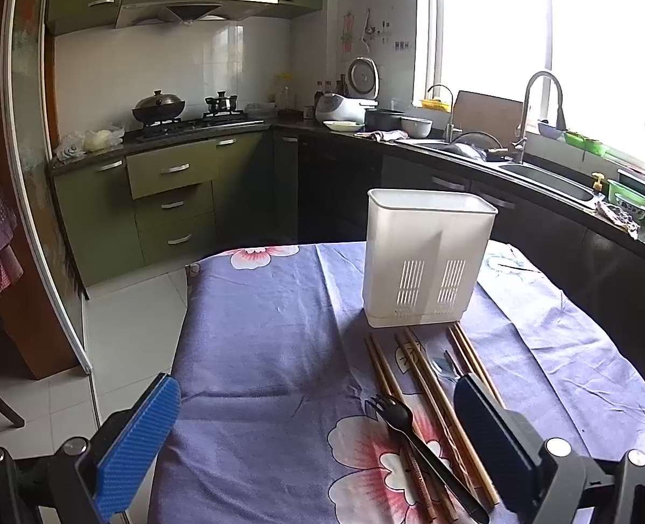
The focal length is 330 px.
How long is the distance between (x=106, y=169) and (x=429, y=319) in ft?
5.376

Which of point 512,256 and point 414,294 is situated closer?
point 414,294

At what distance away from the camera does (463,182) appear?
1001mm

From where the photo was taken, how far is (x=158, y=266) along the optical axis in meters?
1.794

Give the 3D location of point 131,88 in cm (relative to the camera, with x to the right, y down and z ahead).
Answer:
(-120.2, -113.9, 165.2)

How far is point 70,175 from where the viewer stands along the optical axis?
4.107ft

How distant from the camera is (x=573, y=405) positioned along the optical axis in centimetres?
27.6

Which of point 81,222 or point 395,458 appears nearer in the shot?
point 395,458

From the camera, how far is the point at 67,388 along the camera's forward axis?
1032 mm

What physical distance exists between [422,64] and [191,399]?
193.7cm

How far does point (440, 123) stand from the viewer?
1.585 m

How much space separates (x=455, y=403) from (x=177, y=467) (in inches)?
9.57

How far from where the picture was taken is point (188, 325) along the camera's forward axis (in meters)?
0.402

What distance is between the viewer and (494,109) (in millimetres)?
1300

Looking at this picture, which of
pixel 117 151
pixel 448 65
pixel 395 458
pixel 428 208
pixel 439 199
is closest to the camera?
pixel 395 458

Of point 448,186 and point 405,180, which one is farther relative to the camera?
point 405,180

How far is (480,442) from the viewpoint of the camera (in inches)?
3.24

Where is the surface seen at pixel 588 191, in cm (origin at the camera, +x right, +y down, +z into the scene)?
(101.5, -28.9, 94.4)

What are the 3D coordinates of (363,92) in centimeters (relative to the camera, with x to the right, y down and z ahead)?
(23.7, -98.5, 174.2)

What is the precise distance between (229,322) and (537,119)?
1575 mm

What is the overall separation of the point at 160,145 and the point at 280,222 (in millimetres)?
903

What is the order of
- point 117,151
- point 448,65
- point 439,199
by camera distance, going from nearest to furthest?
point 439,199 < point 117,151 < point 448,65

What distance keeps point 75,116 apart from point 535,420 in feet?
7.900
